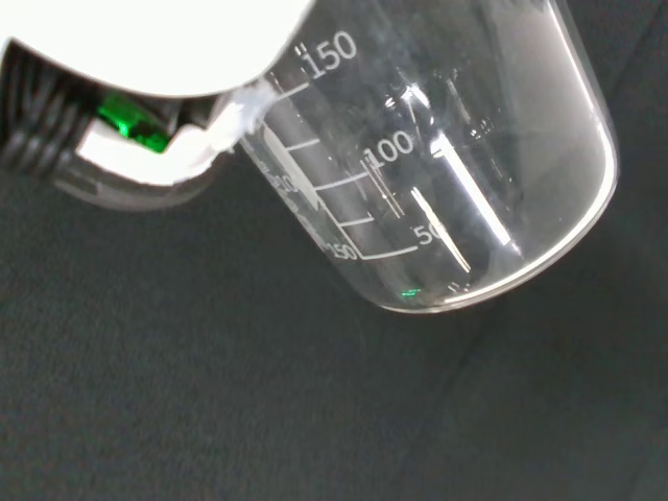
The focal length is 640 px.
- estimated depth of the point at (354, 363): 13.0 in
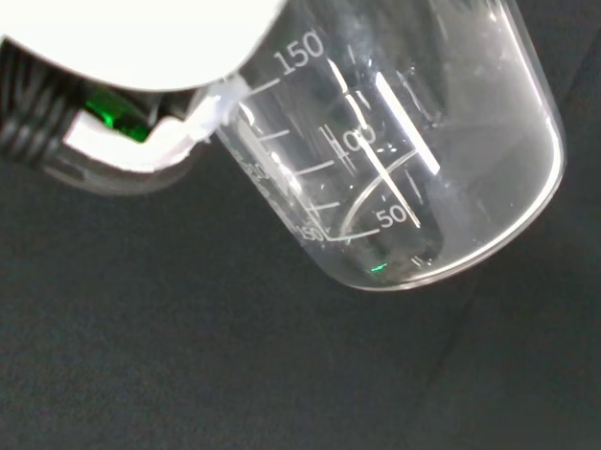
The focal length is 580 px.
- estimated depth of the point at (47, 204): 9.2 in
